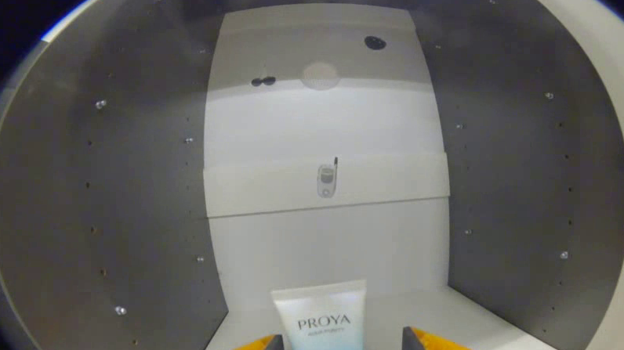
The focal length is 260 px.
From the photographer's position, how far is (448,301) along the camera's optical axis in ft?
0.90

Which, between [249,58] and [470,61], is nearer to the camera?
[470,61]

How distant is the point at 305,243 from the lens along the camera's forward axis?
328 millimetres

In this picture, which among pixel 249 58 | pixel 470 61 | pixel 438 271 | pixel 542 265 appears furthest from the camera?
pixel 249 58

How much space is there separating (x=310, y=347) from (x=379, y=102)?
1.192 feet

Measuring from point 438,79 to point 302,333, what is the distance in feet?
1.39

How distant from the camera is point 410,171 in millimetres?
343

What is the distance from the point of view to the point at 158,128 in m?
0.23

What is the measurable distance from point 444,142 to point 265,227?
0.30m

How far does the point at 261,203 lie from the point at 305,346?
243mm

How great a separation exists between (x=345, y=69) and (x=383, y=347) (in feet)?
1.45

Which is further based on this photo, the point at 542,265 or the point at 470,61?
the point at 470,61

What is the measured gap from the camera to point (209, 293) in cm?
27.8

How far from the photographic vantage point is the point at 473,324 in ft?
0.65

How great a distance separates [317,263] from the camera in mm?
324

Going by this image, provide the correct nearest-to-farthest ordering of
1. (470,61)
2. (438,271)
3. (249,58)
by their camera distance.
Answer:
(470,61)
(438,271)
(249,58)

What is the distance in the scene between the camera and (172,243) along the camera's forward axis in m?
0.23

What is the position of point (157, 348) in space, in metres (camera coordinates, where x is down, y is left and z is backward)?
(0.156, 0.142, -0.131)

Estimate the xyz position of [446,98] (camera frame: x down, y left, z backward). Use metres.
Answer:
(-0.144, -0.200, -0.331)

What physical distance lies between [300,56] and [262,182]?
0.806ft

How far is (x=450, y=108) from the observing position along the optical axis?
323 millimetres

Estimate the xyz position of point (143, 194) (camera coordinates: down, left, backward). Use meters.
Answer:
(0.013, 0.156, -0.194)

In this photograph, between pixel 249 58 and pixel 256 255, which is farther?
pixel 249 58
